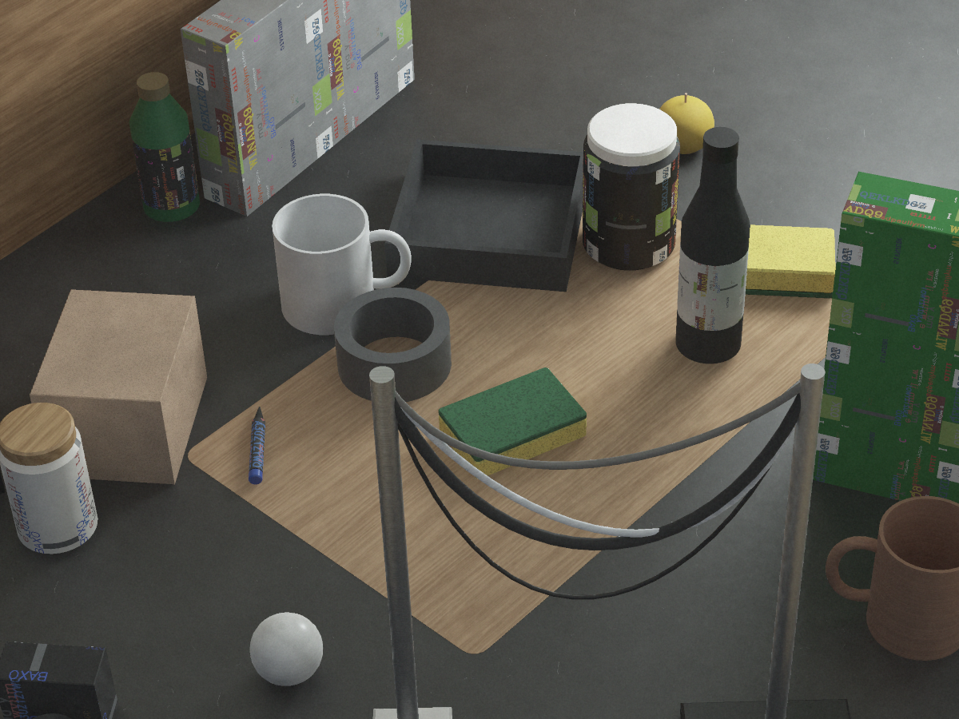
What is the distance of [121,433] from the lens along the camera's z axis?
1.78 metres

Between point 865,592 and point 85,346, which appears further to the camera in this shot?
point 85,346

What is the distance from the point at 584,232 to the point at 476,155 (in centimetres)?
15.6

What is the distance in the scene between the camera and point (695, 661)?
165.6cm

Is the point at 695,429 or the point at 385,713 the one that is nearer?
the point at 385,713

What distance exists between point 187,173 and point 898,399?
751 mm

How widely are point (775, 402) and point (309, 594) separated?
53.4cm

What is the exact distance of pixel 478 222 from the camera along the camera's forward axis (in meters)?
2.07

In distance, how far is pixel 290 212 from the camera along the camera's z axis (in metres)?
1.95

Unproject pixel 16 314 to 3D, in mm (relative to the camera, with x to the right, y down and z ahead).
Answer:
(-437, -43, 1990)

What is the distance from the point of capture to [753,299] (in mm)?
1978

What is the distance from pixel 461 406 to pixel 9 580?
410mm

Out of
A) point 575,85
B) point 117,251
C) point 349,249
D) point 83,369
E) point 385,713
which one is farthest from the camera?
point 575,85

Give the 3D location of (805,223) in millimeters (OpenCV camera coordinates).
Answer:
(318, -133, 2062)

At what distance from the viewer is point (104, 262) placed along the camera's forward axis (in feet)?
6.71

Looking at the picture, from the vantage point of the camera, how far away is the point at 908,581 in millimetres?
1599

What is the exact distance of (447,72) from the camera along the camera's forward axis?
2270 mm
